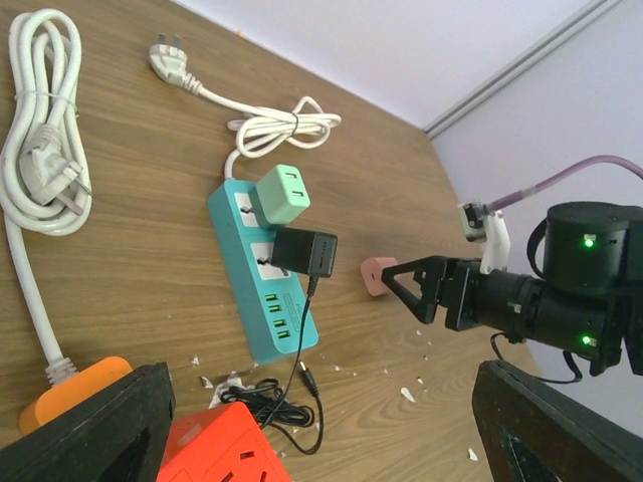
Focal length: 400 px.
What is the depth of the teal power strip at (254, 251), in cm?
34.1
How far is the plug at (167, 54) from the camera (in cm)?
39.2
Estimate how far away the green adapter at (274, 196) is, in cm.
35.6
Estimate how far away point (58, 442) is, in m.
0.063
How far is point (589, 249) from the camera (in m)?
0.287
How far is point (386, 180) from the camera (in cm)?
63.5
